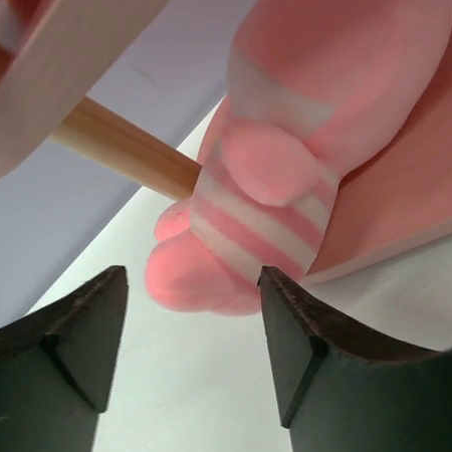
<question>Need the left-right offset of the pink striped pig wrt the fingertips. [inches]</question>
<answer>2.2 inches right, more or less.</answer>
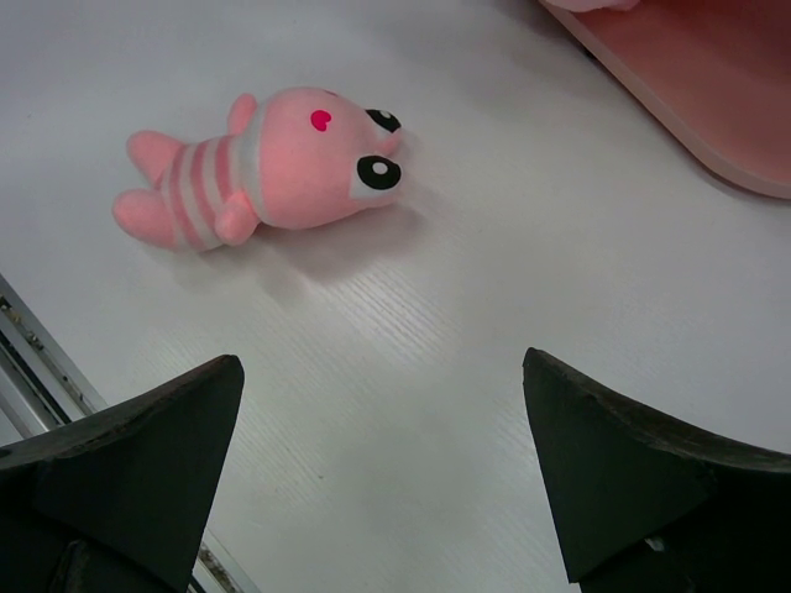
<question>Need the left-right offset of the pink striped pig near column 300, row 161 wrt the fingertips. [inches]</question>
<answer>2.1 inches left, more or less.</answer>
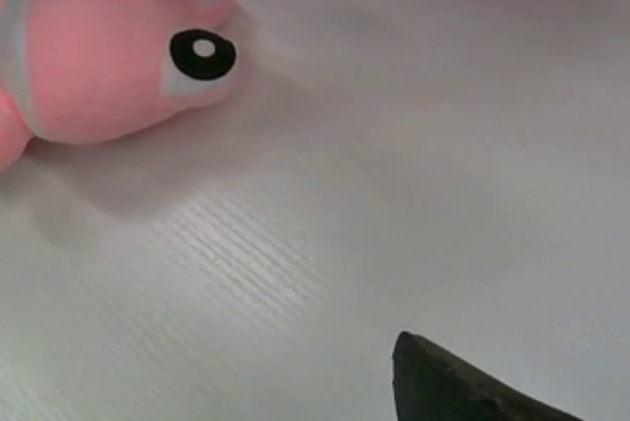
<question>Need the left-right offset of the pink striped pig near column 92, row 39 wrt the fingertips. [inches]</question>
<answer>1.8 inches left, more or less.</answer>
